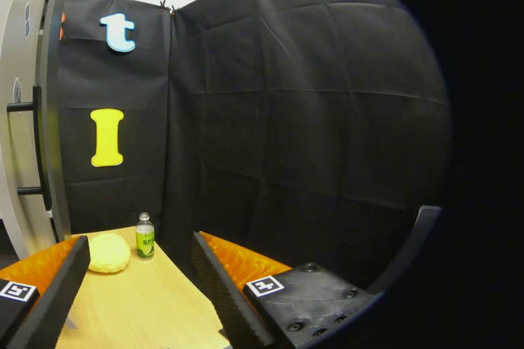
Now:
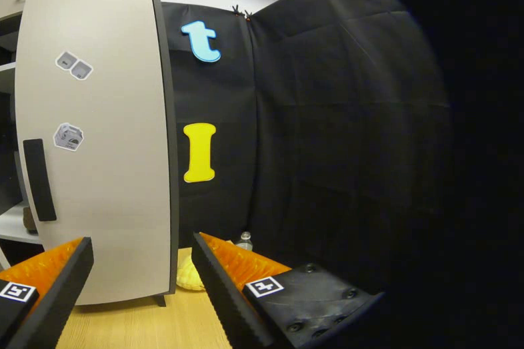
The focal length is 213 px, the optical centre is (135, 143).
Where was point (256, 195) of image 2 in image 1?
[168, 181]
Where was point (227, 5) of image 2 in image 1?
[155, 0]
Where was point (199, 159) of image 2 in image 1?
[106, 144]
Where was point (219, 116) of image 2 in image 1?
[128, 103]
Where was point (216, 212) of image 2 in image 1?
[127, 197]
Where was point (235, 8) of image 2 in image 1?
[161, 3]
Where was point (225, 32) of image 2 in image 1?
[145, 25]
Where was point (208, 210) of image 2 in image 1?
[121, 194]
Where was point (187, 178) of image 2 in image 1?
[93, 162]
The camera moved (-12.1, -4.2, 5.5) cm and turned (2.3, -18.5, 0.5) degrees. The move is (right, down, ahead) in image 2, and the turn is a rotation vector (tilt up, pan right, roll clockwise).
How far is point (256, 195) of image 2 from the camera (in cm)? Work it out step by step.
Same point in image 1: (168, 181)
Lens distortion: too large to triangulate
Depth ≈ 110.2 cm
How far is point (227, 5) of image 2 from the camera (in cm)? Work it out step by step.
Same point in image 1: (155, 0)
Lens distortion: too large to triangulate
Depth ≈ 101.8 cm
